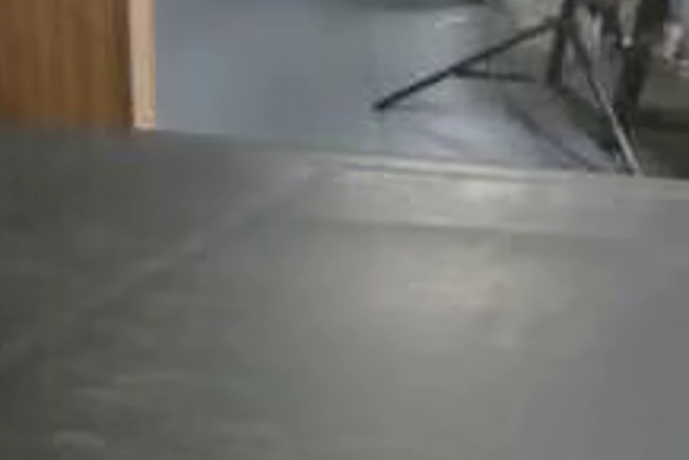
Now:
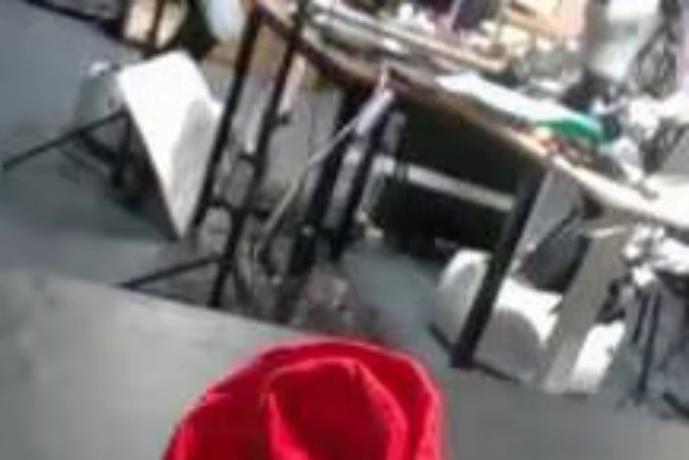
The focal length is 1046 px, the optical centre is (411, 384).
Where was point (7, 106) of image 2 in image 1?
out of view
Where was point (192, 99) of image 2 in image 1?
out of view
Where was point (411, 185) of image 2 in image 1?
out of view
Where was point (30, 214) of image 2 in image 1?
out of view
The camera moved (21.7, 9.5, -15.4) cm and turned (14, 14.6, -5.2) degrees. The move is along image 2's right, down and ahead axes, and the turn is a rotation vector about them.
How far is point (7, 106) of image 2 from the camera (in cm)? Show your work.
Match in image 1: out of view, so can't triangulate
Depth ≈ 379.7 cm
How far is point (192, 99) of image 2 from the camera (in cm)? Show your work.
Match in image 1: out of view, so can't triangulate
Depth ≈ 336.4 cm
